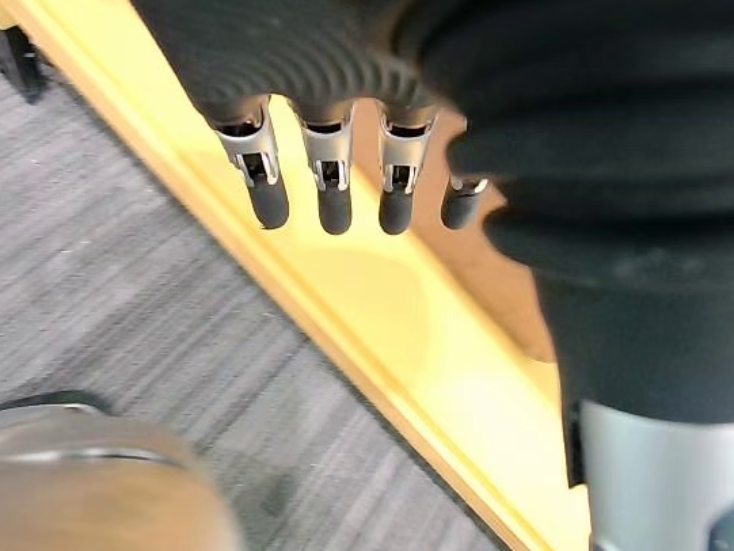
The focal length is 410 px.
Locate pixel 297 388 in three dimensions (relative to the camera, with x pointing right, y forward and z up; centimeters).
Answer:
(-9.5, 56.0, -15.6)

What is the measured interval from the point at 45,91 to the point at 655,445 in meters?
0.663

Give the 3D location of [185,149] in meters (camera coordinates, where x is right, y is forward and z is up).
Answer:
(-0.164, 0.380, 0.113)

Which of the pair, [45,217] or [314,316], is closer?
[314,316]

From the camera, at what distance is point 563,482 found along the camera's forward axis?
49.5cm

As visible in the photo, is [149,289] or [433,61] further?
[149,289]

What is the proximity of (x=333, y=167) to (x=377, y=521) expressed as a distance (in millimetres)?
570

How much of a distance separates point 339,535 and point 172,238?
45.1cm

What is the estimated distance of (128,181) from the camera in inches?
20.62

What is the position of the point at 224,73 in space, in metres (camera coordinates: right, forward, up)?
(-0.028, 0.085, 0.040)

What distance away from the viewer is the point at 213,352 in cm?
52.2

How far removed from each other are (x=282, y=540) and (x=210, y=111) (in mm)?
552

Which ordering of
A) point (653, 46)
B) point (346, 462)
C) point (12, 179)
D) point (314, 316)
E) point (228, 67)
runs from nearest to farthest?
1. point (653, 46)
2. point (228, 67)
3. point (314, 316)
4. point (12, 179)
5. point (346, 462)

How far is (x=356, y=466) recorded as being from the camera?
0.573m

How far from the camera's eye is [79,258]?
1.580 feet

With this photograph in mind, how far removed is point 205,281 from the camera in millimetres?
537

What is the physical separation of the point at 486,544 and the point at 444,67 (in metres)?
0.767

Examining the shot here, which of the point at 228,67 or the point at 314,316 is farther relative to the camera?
the point at 314,316

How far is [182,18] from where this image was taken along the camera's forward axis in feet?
0.232

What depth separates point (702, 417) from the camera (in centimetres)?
5.3

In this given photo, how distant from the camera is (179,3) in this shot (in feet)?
0.223

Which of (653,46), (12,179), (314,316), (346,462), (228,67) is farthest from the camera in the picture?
(346,462)

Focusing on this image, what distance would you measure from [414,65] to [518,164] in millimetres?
24
